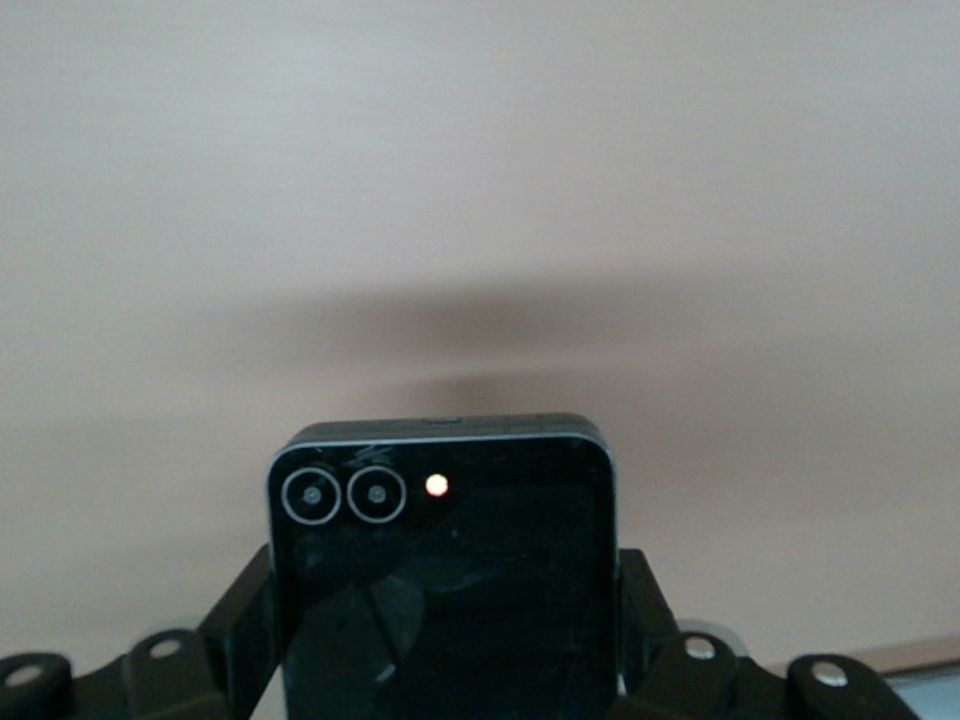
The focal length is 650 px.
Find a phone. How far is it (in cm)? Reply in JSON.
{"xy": [444, 548], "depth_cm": 13.4}
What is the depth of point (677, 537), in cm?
29.1
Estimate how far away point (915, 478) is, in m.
0.300
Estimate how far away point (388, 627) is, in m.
0.135
